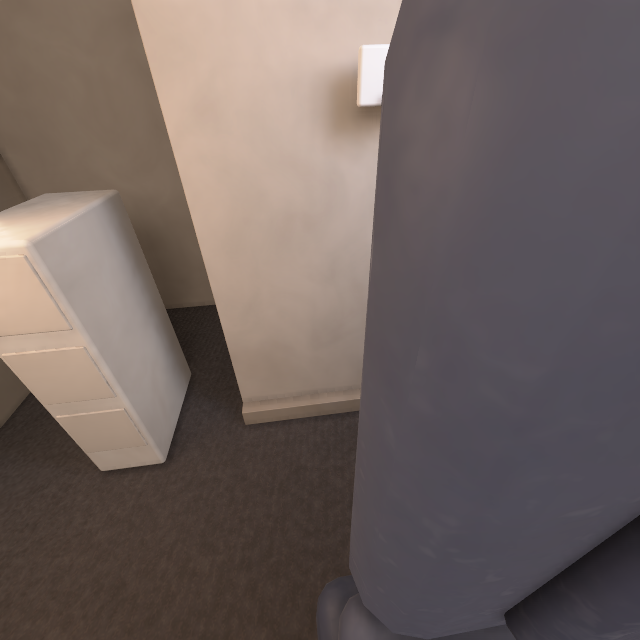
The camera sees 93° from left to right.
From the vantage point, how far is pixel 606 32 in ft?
0.275

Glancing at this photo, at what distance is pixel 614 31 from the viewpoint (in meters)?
0.083

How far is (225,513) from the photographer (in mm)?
1484

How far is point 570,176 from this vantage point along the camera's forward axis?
0.102 metres

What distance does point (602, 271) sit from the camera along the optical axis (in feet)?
0.362

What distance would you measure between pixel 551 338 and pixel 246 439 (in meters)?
1.895

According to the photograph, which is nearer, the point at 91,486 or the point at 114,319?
the point at 114,319

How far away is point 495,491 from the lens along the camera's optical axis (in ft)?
0.677

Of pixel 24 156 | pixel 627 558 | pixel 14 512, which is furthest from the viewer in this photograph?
pixel 24 156

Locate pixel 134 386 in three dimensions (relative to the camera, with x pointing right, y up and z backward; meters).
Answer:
(-0.891, -0.319, -1.455)

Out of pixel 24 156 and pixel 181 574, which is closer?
pixel 181 574

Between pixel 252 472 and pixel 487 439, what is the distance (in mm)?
1713

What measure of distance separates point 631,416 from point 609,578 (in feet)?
0.815

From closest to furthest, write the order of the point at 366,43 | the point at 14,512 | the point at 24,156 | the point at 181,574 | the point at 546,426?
the point at 546,426 < the point at 366,43 < the point at 181,574 < the point at 14,512 < the point at 24,156

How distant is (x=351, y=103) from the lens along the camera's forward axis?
1055 mm

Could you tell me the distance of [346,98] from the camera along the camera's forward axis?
1.045 m

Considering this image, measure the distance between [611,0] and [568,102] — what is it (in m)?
0.022

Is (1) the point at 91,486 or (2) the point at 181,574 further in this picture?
(1) the point at 91,486

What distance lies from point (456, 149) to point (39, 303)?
137.8cm

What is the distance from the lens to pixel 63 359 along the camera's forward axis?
119.2 centimetres

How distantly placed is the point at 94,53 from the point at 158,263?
1.417m

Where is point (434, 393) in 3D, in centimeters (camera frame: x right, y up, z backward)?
(7.1, -4.6, -18.8)

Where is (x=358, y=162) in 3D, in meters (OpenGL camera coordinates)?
(0.148, 0.607, -1.167)
